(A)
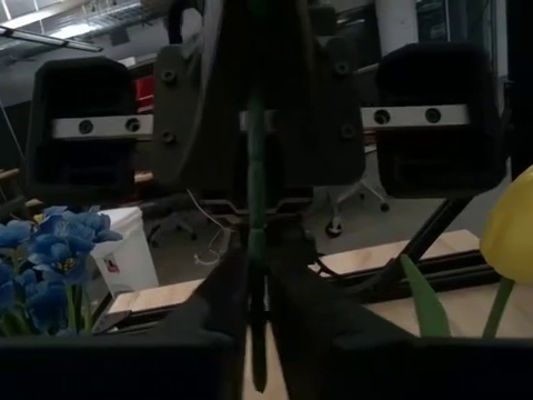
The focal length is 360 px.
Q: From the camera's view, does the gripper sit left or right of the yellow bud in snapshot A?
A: left
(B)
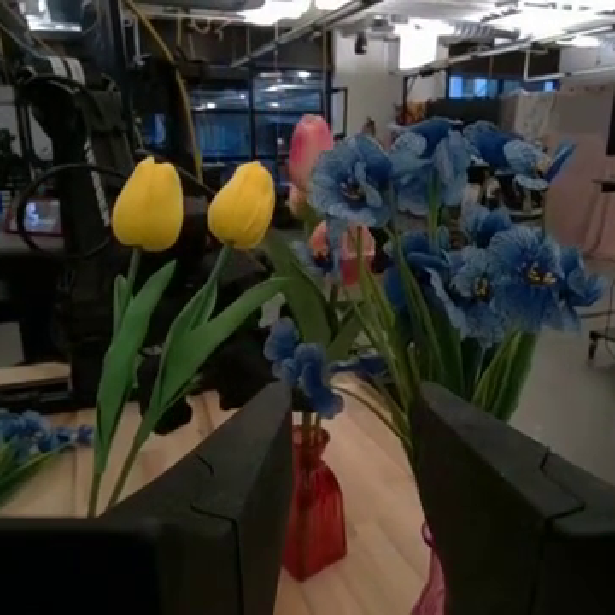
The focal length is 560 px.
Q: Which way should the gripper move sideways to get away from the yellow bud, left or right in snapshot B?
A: right
